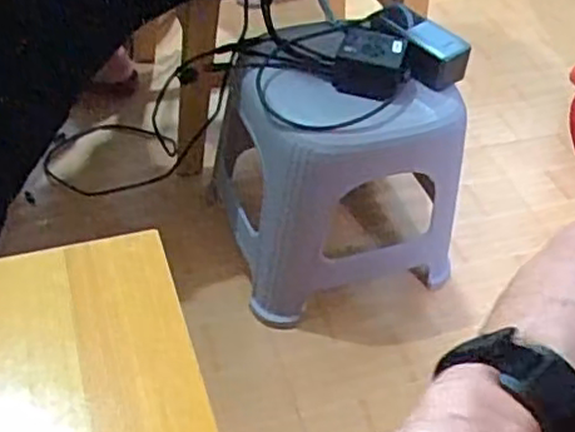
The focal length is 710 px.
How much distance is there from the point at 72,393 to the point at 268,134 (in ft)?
1.915

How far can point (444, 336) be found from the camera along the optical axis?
3.244ft

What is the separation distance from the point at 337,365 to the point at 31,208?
562 mm

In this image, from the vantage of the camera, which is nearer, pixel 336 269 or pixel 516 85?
pixel 336 269

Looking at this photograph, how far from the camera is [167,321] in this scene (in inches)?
14.75

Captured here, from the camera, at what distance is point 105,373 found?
0.349 m

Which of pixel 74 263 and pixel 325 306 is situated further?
pixel 325 306

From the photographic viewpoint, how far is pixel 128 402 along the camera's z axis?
0.338 metres

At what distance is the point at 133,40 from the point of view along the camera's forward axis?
131.4 centimetres

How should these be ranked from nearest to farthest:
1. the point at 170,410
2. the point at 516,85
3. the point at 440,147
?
the point at 170,410 → the point at 440,147 → the point at 516,85

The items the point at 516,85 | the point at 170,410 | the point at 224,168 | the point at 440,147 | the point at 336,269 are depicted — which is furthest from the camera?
the point at 516,85

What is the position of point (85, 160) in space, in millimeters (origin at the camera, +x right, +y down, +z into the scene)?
(-353, -97, 1251)

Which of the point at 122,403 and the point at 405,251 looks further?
the point at 405,251

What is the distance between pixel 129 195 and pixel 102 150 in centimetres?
14.2

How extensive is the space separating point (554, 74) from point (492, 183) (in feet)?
1.683

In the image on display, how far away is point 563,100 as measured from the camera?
1.445m

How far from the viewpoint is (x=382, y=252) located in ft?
3.168

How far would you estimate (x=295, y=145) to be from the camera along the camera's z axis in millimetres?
844

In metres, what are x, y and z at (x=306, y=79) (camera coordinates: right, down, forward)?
(0.023, -0.168, 0.875)

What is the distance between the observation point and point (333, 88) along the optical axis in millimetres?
878

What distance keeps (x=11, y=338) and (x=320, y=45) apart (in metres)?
0.618

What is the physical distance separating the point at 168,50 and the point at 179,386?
3.491ft

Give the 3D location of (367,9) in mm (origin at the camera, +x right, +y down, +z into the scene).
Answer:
(133, -342, 1178)
